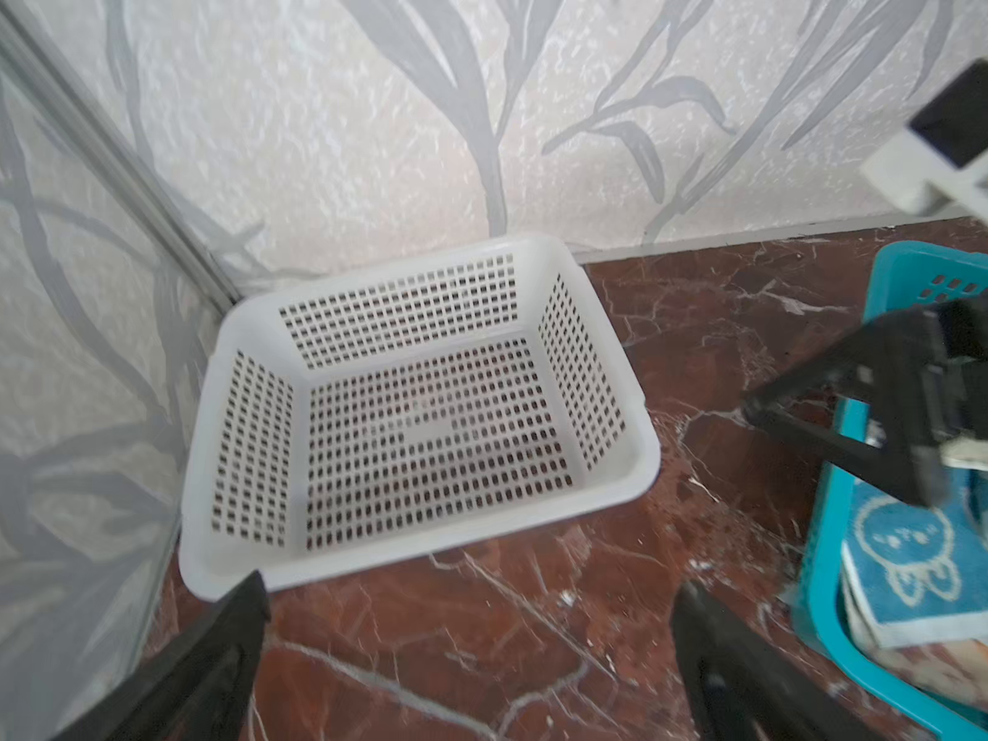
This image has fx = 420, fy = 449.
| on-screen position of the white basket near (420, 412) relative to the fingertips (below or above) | above |
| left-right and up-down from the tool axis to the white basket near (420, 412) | 4 cm to the left; 15 cm down |
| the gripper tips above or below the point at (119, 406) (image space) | below |
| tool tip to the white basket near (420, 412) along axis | 32 cm |
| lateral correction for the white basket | 4 cm to the left |
